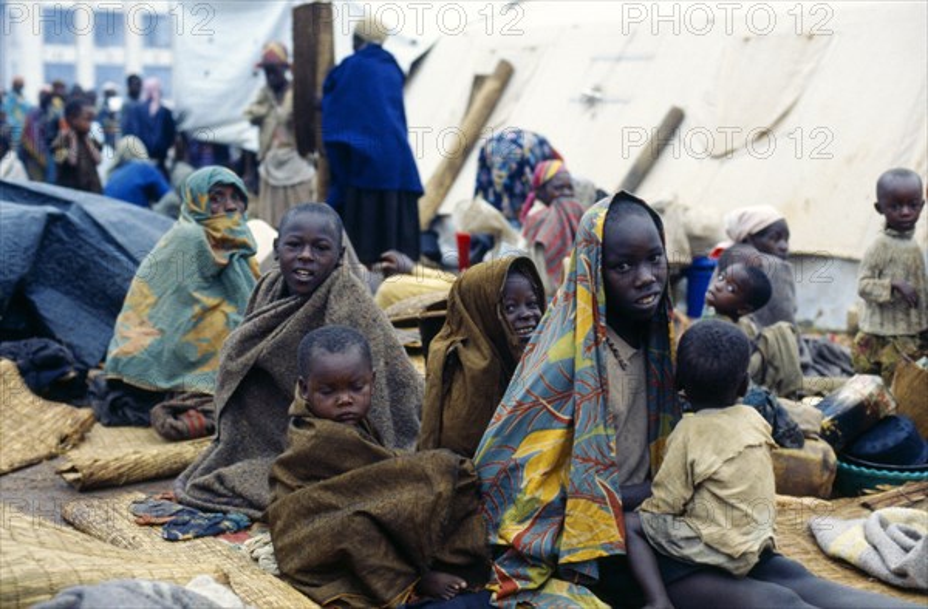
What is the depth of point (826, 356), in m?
6.088
